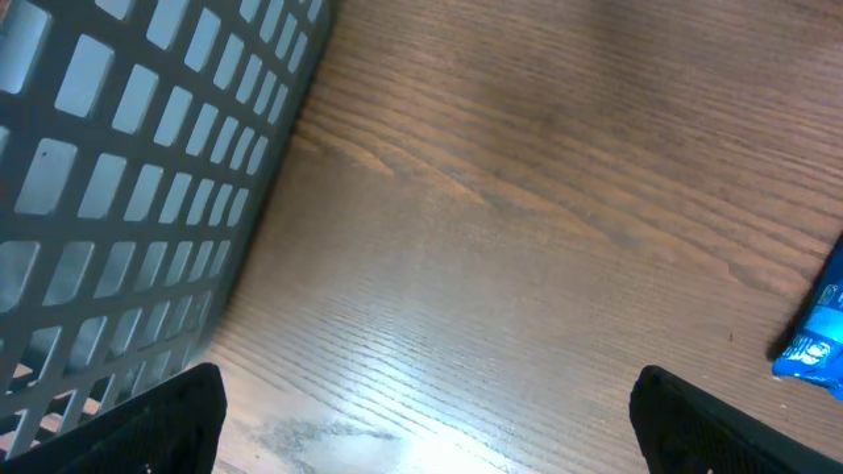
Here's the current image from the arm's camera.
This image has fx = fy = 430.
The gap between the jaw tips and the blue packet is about 299 mm.
